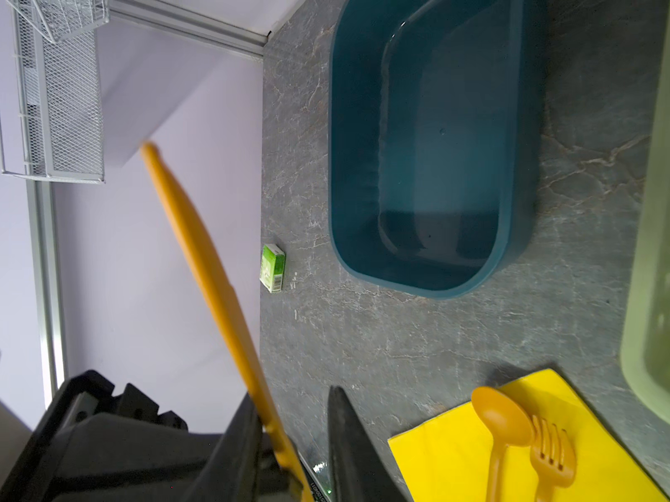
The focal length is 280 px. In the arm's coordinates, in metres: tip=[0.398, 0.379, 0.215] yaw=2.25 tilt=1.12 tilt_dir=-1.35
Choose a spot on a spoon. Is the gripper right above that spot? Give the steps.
Spoon: at (501, 413)
Where the gripper would land: (552, 311)
Offset right in the picture ≈ -0.021 m
Offset up in the picture ≈ -0.073 m
Picture right, in the arm's axes = (cos(yaw), sin(yaw)) = (cos(2.25), sin(2.25)) = (-0.628, 0.778)
Picture up, in the arm's axes = (-sin(yaw), cos(yaw)) = (-0.778, -0.628)
Move = offset right · picture right + offset up · picture up = -0.021 · (-0.628, 0.778) + (-0.073) · (-0.778, -0.628) = (0.070, 0.030) m
New position = tip + move = (0.398, 0.379) + (0.070, 0.030) = (0.468, 0.409) m
Length of the move = √(0.070² + 0.030²) = 0.076 m
Lined up (within 0.02 m)? 0.076 ≥ 0.02, so no
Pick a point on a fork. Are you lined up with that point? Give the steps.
Fork: at (554, 461)
Where the gripper would land: (552, 311)
Offset right in the picture ≈ 0.006 m
Offset up in the picture ≈ -0.093 m
Picture right, in the arm's axes = (cos(yaw), sin(yaw)) = (cos(2.25), sin(2.25)) = (-0.628, 0.778)
Picture up, in the arm's axes = (-sin(yaw), cos(yaw)) = (-0.778, -0.628)
Move = offset right · picture right + offset up · picture up = 0.006 · (-0.628, 0.778) + (-0.093) · (-0.778, -0.628) = (0.069, 0.063) m
New position = tip + move = (0.398, 0.379) + (0.069, 0.063) = (0.467, 0.442) m
Length of the move = √(0.069² + 0.063²) = 0.093 m
Lined up (within 0.02 m)? 0.093 ≥ 0.02, so no
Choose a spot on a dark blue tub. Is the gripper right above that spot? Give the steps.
Dark blue tub: at (436, 93)
Where the gripper would land: (552, 311)
Offset right in the picture ≈ -0.084 m
Offset up in the picture ≈ 0.164 m
Picture right, in the arm's axes = (cos(yaw), sin(yaw)) = (cos(2.25), sin(2.25)) = (-0.628, 0.778)
Picture up, in the arm's axes = (-sin(yaw), cos(yaw)) = (-0.778, -0.628)
Move = offset right · picture right + offset up · picture up = -0.084 · (-0.628, 0.778) + 0.164 · (-0.778, -0.628) = (-0.075, -0.168) m
New position = tip + move = (0.398, 0.379) + (-0.075, -0.168) = (0.323, 0.211) m
Length of the move = √((-0.075)² + (-0.168)²) = 0.184 m
Lined up (within 0.02 m)? 0.184 ≥ 0.02, so no
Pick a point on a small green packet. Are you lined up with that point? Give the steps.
Small green packet: at (271, 269)
Where the gripper would land: (552, 311)
Offset right in the picture ≈ -0.396 m
Offset up in the picture ≈ -0.022 m (as if seen from straight overhead; perspective puts the point's pixel above the landing spot)
Picture right, in the arm's axes = (cos(yaw), sin(yaw)) = (cos(2.25), sin(2.25)) = (-0.628, 0.778)
Picture up, in the arm's axes = (-sin(yaw), cos(yaw)) = (-0.778, -0.628)
Move = offset right · picture right + offset up · picture up = -0.396 · (-0.628, 0.778) + (-0.022) · (-0.778, -0.628) = (0.266, -0.294) m
New position = tip + move = (0.398, 0.379) + (0.266, -0.294) = (0.664, 0.085) m
Length of the move = √(0.266² + (-0.294)²) = 0.396 m
Lined up (within 0.02 m)? 0.396 ≥ 0.02, so no
